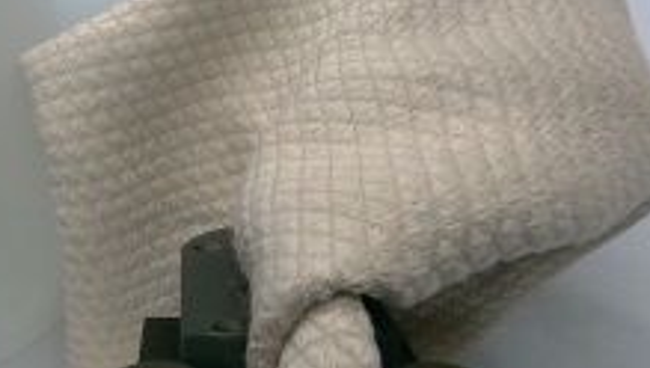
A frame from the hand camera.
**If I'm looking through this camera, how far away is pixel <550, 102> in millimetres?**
96 mm

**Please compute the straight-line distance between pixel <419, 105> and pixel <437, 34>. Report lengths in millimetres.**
12 mm

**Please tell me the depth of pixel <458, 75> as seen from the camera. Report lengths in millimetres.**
95 mm

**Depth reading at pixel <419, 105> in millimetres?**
93 mm

